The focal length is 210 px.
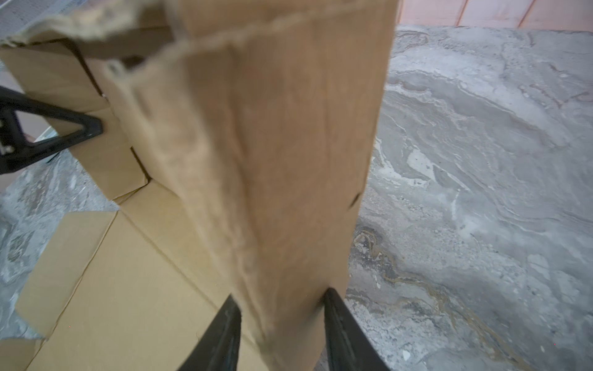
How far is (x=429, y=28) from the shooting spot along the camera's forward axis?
29.7 cm

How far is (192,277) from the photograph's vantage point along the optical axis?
0.217 m

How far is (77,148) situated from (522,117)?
0.463 meters

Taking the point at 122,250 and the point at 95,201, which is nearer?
the point at 122,250

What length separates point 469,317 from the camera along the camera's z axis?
0.518 ft

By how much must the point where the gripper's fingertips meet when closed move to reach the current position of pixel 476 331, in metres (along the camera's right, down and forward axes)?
(0.146, 0.054, 0.059)

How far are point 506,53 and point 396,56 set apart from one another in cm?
11.7

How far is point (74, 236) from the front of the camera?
11.97 inches

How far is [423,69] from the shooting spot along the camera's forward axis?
26.9 centimetres

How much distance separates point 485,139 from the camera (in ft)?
0.690

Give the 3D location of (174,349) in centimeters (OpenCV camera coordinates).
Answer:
(-10.2, 14.9, 19.7)

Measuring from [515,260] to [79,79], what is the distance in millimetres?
412

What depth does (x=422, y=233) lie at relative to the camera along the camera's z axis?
190 mm

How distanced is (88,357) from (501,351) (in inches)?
14.67

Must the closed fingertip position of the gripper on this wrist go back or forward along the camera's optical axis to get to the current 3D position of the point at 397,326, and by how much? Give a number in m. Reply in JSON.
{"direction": "forward", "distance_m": 0.073}

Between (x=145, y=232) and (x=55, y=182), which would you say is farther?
(x=55, y=182)

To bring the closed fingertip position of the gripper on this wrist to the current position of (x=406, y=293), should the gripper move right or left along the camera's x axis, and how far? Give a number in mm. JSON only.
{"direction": "right", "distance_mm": 106}

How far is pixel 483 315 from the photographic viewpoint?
0.512 feet

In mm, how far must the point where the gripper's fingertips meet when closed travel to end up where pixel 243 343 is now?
118

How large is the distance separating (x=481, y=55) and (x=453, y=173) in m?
0.164

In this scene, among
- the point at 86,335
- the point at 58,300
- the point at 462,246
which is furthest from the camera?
the point at 58,300

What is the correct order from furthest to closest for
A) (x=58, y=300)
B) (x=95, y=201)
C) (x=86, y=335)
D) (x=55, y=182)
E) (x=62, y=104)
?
1. (x=55, y=182)
2. (x=95, y=201)
3. (x=58, y=300)
4. (x=86, y=335)
5. (x=62, y=104)

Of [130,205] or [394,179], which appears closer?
[394,179]

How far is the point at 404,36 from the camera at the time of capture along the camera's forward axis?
30.5cm

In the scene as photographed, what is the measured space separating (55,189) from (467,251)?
0.617 metres

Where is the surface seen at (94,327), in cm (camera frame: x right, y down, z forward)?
(-21.1, 15.4, 23.3)

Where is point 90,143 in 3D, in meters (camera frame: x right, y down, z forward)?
(-0.209, -0.039, 0.226)
